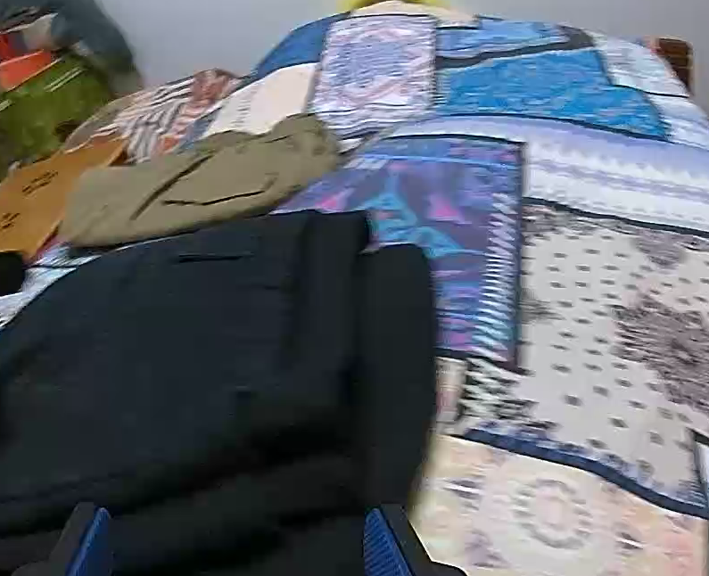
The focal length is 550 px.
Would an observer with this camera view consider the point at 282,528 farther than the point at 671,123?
No

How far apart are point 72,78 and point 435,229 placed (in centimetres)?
167.6

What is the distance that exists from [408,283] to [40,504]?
7.04 inches

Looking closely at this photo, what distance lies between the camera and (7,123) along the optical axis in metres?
1.431

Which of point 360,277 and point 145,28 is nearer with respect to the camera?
point 360,277

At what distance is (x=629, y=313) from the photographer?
0.310 meters

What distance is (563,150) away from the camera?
17.61 inches

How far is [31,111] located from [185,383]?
1645 mm

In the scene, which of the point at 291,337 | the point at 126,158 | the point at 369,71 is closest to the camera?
the point at 291,337

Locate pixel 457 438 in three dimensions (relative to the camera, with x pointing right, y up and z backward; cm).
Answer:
(4.1, -5.6, -20.6)

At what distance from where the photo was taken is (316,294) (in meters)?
0.235

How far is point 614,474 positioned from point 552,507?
40 mm

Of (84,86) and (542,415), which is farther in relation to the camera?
(84,86)

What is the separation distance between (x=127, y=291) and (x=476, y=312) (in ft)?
0.592

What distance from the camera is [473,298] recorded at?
1.011 ft

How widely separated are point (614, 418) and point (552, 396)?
33 mm

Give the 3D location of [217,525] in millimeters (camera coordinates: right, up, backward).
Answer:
(-39, -70, -148)

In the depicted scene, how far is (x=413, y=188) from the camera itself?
434mm

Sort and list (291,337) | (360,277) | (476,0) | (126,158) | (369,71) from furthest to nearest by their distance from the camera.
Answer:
(476,0)
(126,158)
(369,71)
(360,277)
(291,337)

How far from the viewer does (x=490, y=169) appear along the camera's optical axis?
437 millimetres

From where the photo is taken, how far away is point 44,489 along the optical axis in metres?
0.154

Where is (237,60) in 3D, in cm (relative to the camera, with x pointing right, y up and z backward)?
(-35.0, 77.3, -171.2)

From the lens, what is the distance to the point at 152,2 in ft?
5.209
